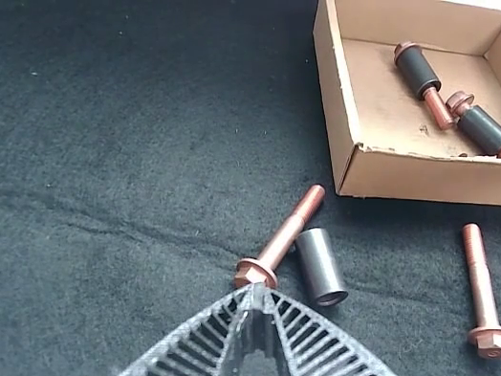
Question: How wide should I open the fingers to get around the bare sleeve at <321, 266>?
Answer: 1.8 cm

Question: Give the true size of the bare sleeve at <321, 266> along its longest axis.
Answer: 4.3 cm

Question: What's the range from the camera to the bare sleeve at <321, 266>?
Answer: 21.5 cm

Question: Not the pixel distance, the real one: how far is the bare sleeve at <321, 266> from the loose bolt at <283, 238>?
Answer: 2.9 cm

